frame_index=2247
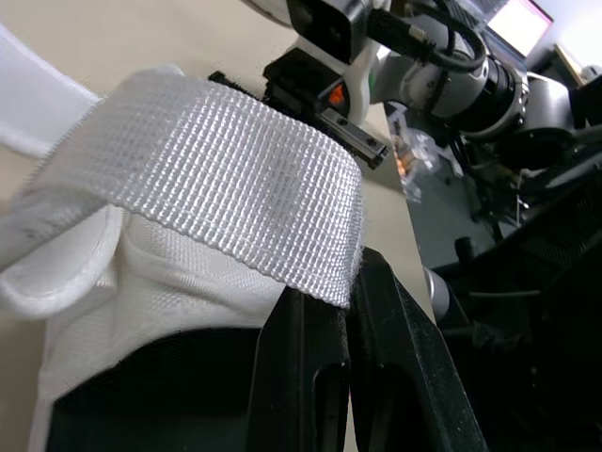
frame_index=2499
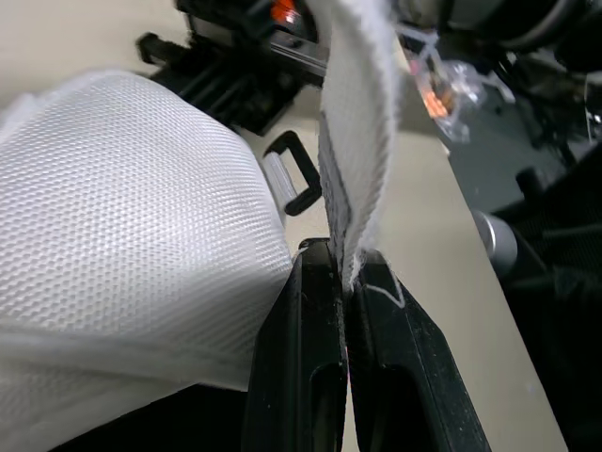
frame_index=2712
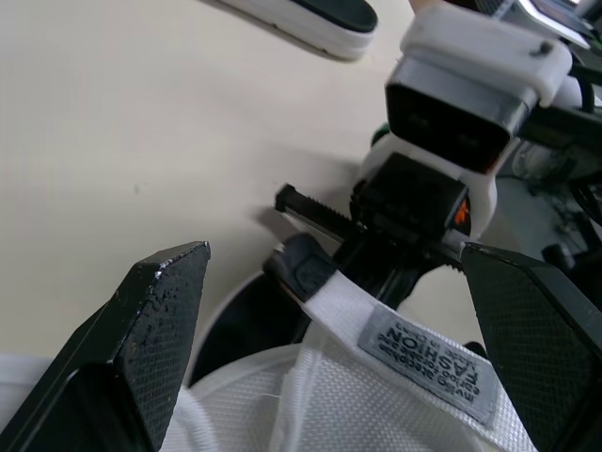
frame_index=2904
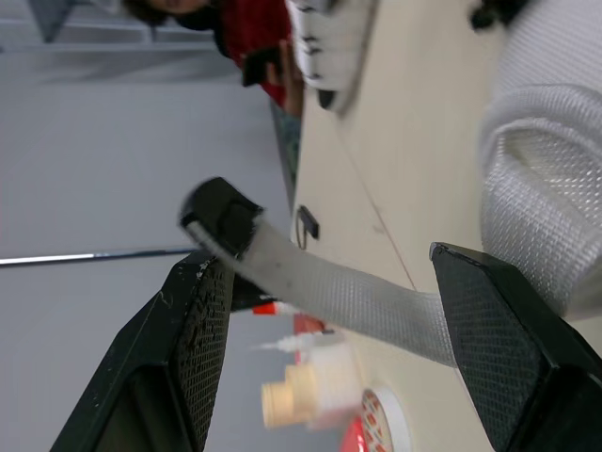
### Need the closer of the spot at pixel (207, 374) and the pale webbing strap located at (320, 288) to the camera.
Of the spot at pixel (207, 374) and the pale webbing strap located at (320, 288), nearest the camera position is the spot at pixel (207, 374).

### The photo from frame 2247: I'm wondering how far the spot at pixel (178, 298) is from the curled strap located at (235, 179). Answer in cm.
The curled strap located at (235, 179) and the spot at pixel (178, 298) sit about 6.8 cm from each other.

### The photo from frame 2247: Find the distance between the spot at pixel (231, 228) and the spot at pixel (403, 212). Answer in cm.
The 3D distance between the spot at pixel (231, 228) and the spot at pixel (403, 212) comes to 29.1 cm.

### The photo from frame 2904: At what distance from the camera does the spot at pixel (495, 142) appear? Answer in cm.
From the lens, the spot at pixel (495, 142) is about 9.3 cm away.

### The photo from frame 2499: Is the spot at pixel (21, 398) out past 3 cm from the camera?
yes

